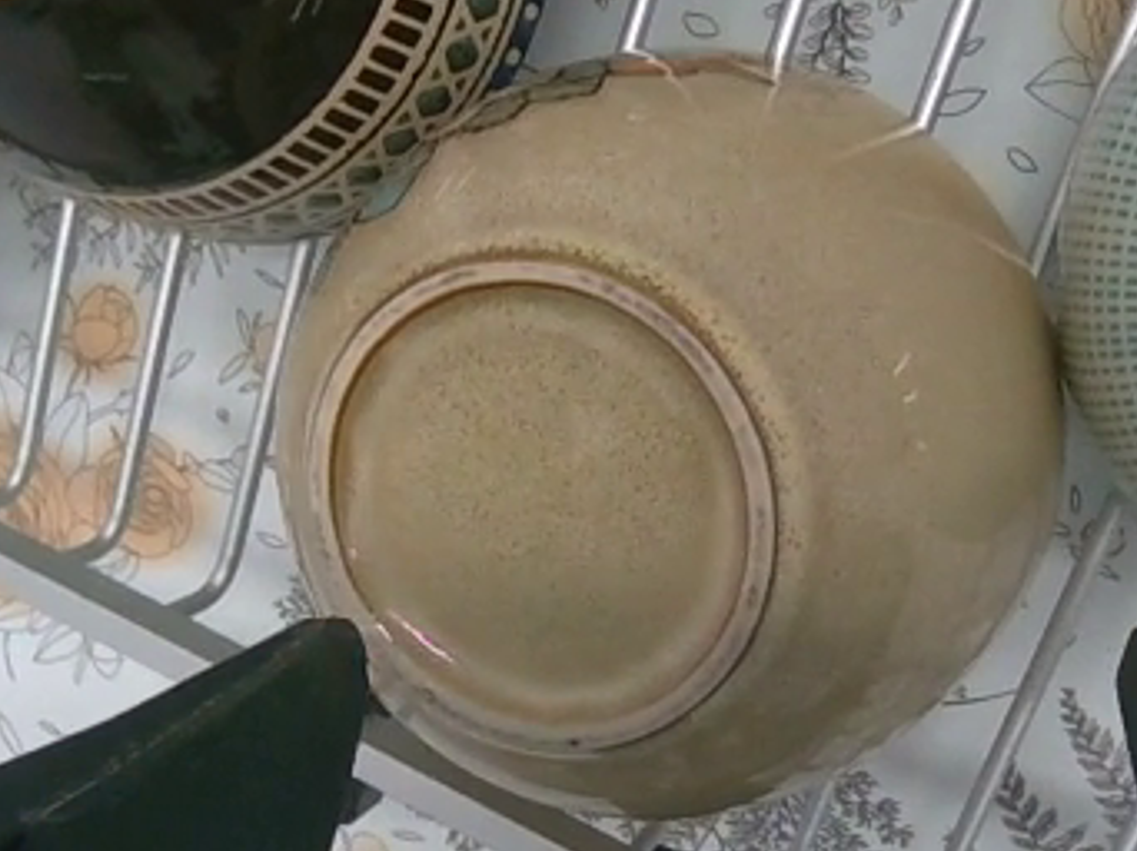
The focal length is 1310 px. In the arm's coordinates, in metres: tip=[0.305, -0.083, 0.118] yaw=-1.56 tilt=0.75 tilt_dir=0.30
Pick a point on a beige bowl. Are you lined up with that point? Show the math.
Beige bowl: at (669, 433)
Spot straight below the gripper: (739, 654)
Offset right in the picture ≈ -0.008 m
Offset up in the picture ≈ 0.025 m
Picture right, in the arm's axes = (cos(yaw), sin(yaw)) = (cos(-1.56), sin(-1.56)) = (0.011, -1.000)
Picture up, in the arm's axes = (-sin(yaw), cos(yaw)) = (1.000, 0.011)
Move = offset right × picture right + offset up × picture up = -0.008 × (0.011, -1.000) + 0.025 × (1.000, 0.011) = (0.025, 0.008) m
Goal = tip + move = (0.305, -0.083) + (0.025, 0.008) = (0.330, -0.075) m
Distance to move = √(0.025² + 0.008²) = 0.026 m
Lined up (within 0.02 m)? 0.026 ≥ 0.02, so no
